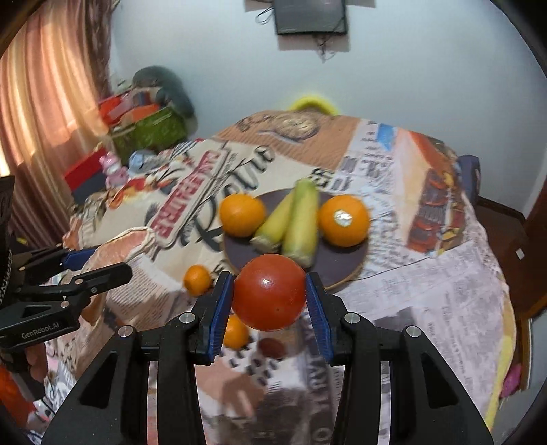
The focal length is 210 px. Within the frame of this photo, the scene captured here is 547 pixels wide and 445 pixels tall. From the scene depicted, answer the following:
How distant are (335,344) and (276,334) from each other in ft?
0.489

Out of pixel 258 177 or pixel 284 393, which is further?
pixel 258 177

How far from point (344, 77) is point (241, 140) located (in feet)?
3.082

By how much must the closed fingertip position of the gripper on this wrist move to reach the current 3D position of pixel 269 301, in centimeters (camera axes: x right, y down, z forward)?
(0.0, 0.3, -2.3)

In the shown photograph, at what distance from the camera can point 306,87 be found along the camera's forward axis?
1.059m

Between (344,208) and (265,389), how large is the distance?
0.691 ft

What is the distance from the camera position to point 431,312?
17.6 centimetres

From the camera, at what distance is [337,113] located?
111.5 centimetres

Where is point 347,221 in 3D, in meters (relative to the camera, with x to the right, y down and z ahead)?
(0.090, -0.006, 0.228)

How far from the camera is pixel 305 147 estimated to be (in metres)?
0.465

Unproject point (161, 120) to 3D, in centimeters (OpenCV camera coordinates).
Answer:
(-76.2, -76.3, 124.4)

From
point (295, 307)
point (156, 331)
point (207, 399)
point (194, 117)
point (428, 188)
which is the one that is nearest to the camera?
point (156, 331)

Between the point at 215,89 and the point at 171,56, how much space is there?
0.493 m

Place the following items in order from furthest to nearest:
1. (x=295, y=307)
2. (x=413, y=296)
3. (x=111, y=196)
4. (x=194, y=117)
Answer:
1. (x=194, y=117)
2. (x=111, y=196)
3. (x=413, y=296)
4. (x=295, y=307)

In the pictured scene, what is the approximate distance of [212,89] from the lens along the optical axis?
1.226 m

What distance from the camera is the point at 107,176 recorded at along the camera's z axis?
0.748 m

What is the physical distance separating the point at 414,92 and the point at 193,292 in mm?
1398

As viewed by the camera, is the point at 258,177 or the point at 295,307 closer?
the point at 295,307

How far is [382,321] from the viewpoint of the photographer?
0.617 feet

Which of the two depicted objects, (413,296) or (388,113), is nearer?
(413,296)

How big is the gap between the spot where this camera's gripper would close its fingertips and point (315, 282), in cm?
3.5

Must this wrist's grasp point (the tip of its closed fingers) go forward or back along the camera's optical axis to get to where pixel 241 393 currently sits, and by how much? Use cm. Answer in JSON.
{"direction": "forward", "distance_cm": 2.0}

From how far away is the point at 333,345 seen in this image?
0.213 feet

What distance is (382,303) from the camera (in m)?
0.202

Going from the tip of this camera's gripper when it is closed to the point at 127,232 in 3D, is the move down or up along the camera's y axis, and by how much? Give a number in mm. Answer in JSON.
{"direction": "up", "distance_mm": 31}

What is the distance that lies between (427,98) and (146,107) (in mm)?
1812

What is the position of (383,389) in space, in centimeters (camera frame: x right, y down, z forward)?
(11.3, 15.8, 13.6)
